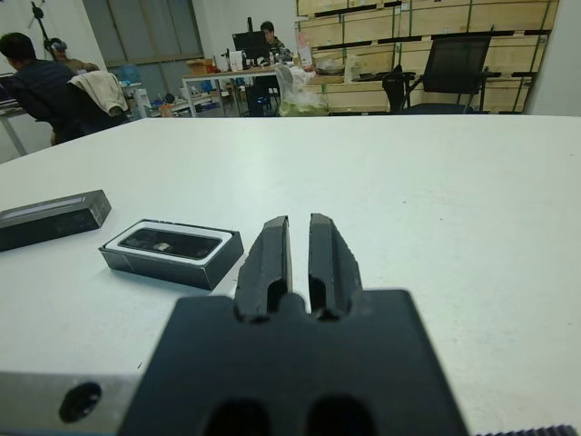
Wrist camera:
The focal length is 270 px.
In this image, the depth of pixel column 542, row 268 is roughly 187 mm.
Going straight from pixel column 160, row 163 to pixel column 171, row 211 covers 211 mm.
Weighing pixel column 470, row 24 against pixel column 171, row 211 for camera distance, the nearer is pixel column 171, row 211.
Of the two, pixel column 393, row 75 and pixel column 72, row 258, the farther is pixel column 393, row 75.
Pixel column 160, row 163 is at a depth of 477 mm.
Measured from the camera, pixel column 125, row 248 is 219 mm away.
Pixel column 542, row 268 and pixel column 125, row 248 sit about 314 mm from each other.
